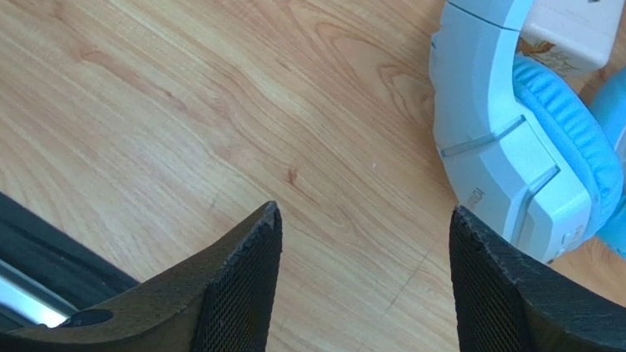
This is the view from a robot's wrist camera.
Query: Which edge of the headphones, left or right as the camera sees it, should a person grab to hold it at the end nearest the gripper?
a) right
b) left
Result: b
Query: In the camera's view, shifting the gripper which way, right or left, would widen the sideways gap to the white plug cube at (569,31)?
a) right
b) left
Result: b
